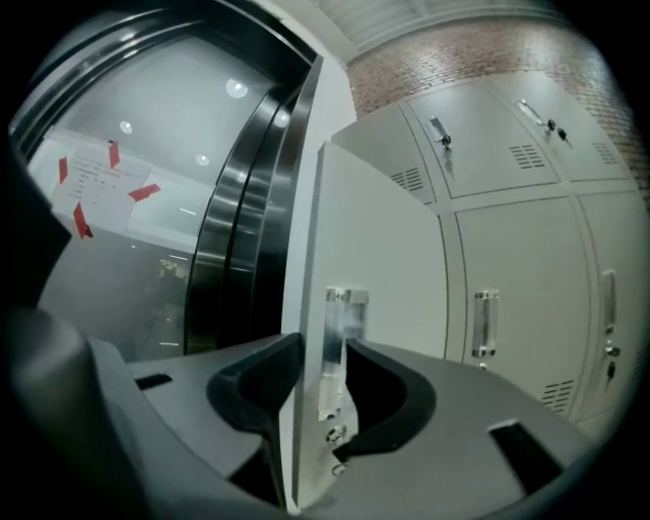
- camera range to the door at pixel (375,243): 13.4 centimetres.
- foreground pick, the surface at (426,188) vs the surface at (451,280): The surface at (451,280).
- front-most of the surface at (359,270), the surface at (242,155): The surface at (359,270).
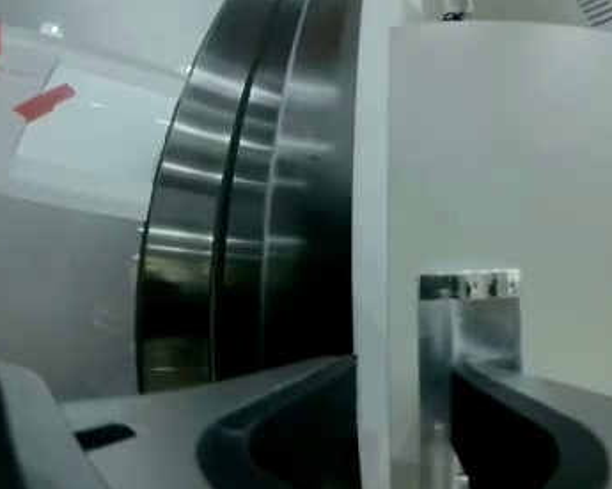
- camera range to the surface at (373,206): 24.5 centimetres.
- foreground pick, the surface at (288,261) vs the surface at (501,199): The surface at (501,199).
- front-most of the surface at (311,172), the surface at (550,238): The surface at (550,238).
